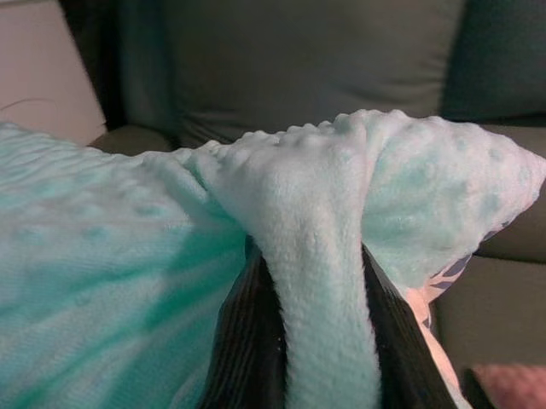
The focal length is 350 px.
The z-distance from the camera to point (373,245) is 11 centimeters.
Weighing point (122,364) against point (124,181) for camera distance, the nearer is point (122,364).
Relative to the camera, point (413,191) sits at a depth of 11 centimeters.
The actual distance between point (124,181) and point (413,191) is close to 12 centimeters.
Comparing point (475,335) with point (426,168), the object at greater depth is point (475,335).
